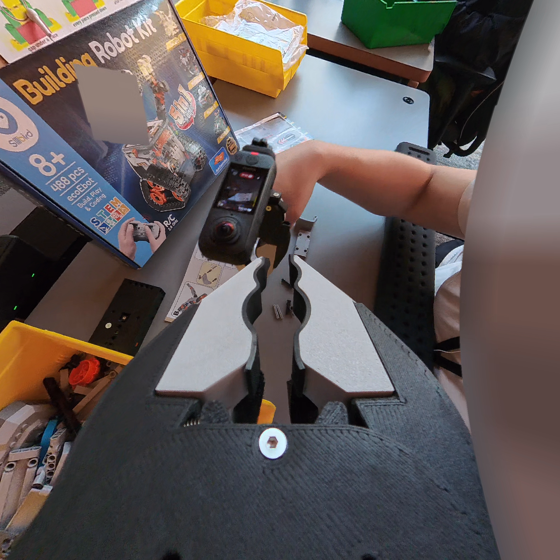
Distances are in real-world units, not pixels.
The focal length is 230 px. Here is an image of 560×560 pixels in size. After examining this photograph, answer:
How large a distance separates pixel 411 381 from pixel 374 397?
1.3 cm

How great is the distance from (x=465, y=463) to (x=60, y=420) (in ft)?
1.253

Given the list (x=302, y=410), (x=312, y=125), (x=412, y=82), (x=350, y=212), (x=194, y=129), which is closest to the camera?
(x=302, y=410)

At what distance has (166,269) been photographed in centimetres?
39.1

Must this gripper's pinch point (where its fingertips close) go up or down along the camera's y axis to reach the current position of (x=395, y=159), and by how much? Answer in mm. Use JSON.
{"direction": "up", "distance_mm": 163}

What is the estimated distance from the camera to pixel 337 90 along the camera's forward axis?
666 millimetres

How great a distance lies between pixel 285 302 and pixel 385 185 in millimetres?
235

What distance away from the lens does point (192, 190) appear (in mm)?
408

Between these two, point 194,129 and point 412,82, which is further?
point 412,82

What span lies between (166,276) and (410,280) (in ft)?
1.375

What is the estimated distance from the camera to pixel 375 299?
41.7 cm

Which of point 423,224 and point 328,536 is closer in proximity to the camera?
point 328,536

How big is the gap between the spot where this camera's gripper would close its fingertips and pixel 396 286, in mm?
327

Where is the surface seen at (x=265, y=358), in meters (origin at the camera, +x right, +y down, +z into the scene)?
(-0.022, 0.119, 0.355)

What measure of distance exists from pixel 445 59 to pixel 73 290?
4.373 feet

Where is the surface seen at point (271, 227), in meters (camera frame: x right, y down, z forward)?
(-0.009, -0.059, 0.264)

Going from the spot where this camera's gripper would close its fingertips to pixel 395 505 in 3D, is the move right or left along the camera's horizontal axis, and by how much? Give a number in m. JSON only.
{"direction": "right", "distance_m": 0.021}

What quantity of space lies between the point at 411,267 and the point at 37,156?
0.537 meters

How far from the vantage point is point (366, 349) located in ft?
0.248

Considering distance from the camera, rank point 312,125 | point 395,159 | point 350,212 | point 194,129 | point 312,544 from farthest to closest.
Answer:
point 312,125
point 350,212
point 194,129
point 395,159
point 312,544

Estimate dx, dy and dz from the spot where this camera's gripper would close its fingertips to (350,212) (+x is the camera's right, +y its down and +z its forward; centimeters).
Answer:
(14.9, -12.8, 34.1)

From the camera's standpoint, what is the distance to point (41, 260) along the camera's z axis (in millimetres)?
363

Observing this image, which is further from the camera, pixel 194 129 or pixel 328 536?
pixel 194 129

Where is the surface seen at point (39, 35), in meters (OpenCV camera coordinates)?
(-0.288, -0.293, 0.282)

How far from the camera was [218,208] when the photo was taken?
0.670 ft

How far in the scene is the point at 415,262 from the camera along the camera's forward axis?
0.433 m

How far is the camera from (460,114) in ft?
3.610
